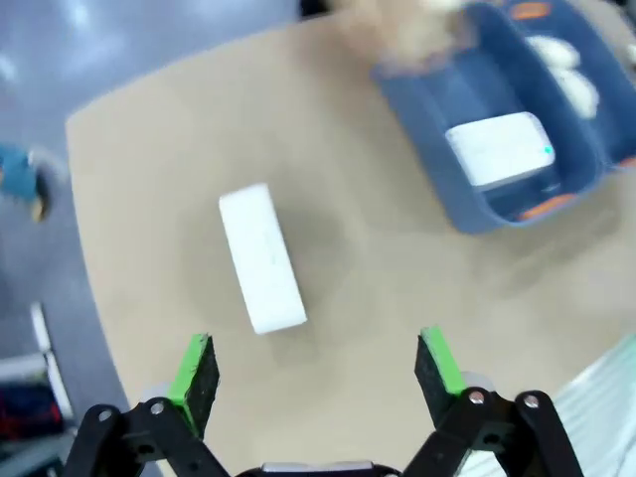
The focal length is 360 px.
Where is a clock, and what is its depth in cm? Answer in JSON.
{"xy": [260, 258], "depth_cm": 31.1}
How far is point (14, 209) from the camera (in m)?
1.222
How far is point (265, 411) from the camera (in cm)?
35.4
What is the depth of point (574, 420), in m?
0.504
